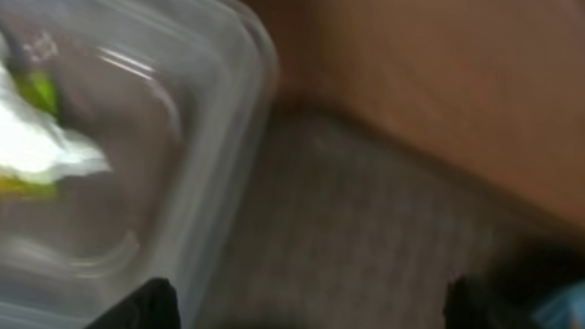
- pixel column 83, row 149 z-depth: 220 millimetres
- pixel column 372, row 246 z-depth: 290 millimetres
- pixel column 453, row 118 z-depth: 320 millimetres
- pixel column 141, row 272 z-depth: 247 millimetres
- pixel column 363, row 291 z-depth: 286 millimetres
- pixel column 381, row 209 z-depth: 295 millimetres
